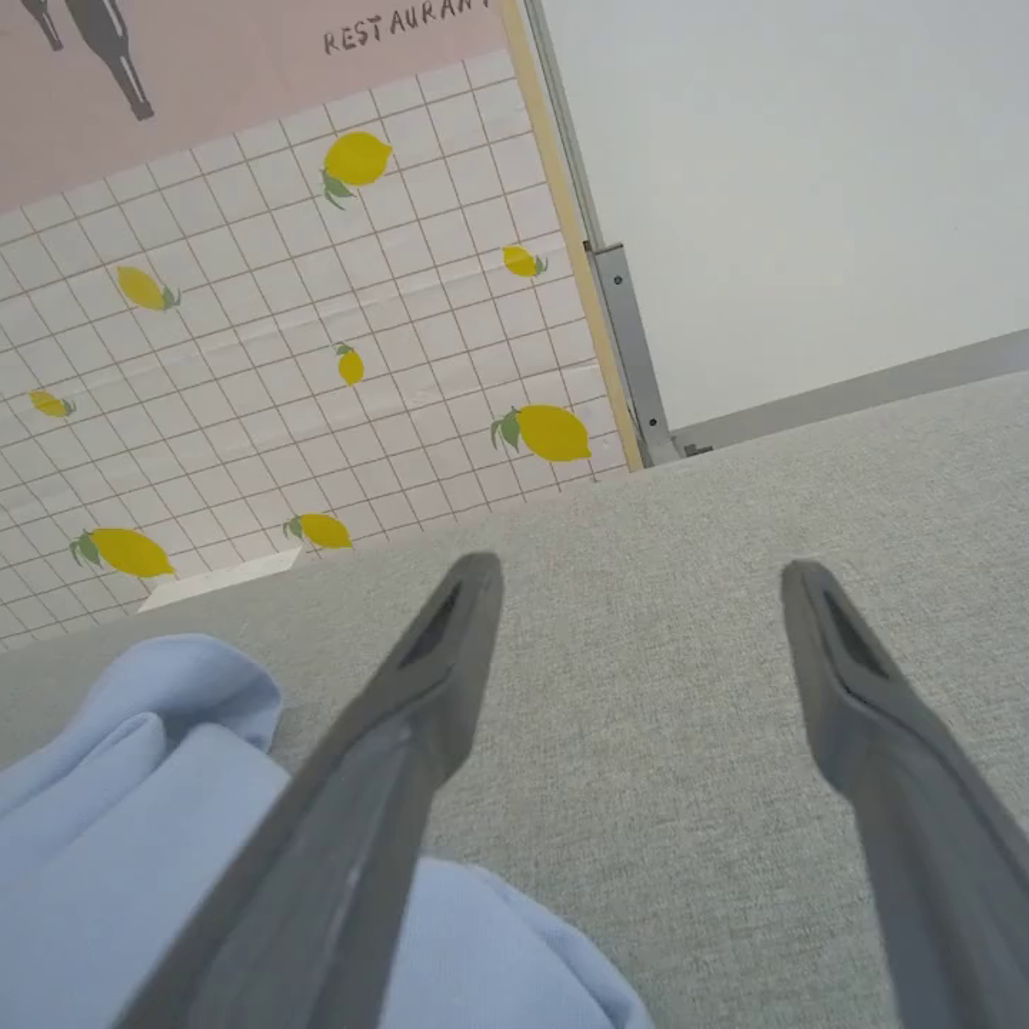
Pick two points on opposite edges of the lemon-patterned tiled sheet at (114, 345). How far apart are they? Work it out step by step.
True size ≈ 48.7 cm
Endpoints: (70, 190), (181, 574)
Size in pixels = √((181 - 70)² + (574 - 190)²) = 400 px
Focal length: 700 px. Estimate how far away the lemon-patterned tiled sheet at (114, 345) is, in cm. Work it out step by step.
Distance = focal length · true size / size in pixels = 700 · 48.7 / 400 = 85.2 cm
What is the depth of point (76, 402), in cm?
83.2
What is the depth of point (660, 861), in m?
0.187
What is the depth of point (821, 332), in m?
1.046
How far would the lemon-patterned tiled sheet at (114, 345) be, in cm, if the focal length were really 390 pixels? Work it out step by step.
Distance = focal length · true size / size in pixels = 390 · 48.7 / 400 = 47.5 cm
